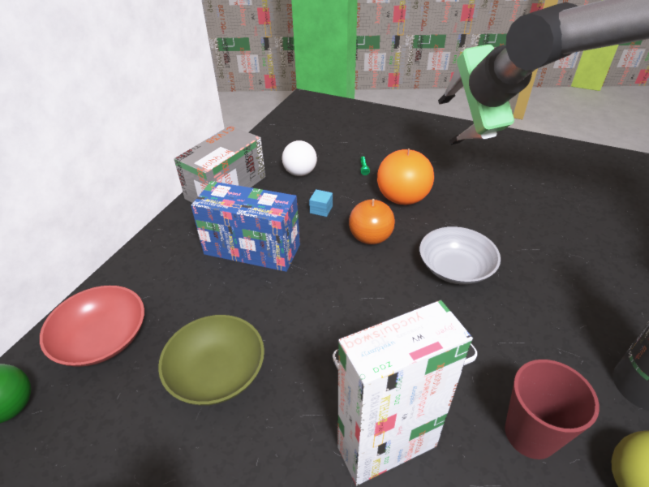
whats closer to the camera the box located at (221, 161) or the cup located at (551, 404)
It's the cup.
Could you estimate how much farther the point at (257, 211) is from the camera than the point at (202, 417)?
Estimated 10.2 cm.
The cup located at (551, 404) from the bowl located at (92, 325), distance?
Roughly 50.5 cm in a straight line.
how far away is the bowl located at (92, 325) from the camera in this shot
Looks like 55.3 cm.
Tell me the distance between the camera and the point at (221, 296).
About 58.8 cm from the camera.
Estimate how far from the lens the point at (633, 234) is.
Around 66.1 cm.
Could you estimate how far the point at (19, 405) is from the camera?
Estimated at 45.7 cm.
